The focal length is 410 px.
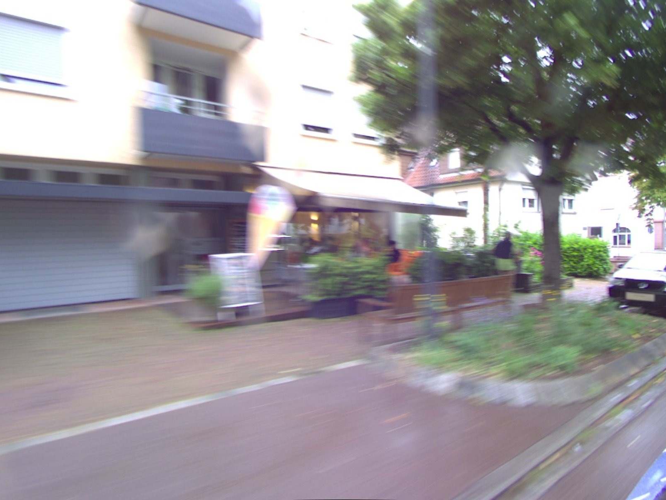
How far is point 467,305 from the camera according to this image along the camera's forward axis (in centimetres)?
666

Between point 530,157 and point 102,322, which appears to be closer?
point 102,322

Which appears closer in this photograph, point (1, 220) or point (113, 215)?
point (1, 220)

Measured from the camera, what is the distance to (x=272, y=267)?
1293 cm

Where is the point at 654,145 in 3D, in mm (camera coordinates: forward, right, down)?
(7105, 5694, -1782)

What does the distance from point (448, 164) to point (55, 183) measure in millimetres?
20982

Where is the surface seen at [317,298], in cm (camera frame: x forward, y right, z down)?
(754, -28, 85)

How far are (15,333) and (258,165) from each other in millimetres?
6276

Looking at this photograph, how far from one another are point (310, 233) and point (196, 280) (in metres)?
11.8

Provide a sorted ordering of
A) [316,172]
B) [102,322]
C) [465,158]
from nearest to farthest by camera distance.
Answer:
[102,322] < [465,158] < [316,172]

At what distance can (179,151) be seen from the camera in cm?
890

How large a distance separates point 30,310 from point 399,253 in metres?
9.29

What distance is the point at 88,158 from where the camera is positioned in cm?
890

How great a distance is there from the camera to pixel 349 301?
807 cm

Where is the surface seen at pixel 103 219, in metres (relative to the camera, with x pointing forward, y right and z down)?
(9.27, -5.03, -0.64)

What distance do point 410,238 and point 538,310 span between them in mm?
7481

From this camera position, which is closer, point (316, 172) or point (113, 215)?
point (113, 215)

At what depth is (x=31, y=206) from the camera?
8.50m

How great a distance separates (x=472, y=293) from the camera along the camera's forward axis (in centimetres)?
672

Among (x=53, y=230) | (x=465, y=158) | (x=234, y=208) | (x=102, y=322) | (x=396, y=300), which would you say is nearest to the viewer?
(x=396, y=300)

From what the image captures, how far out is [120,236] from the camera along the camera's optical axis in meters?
9.46

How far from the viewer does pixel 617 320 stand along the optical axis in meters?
6.60

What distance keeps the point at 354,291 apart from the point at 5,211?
697 cm
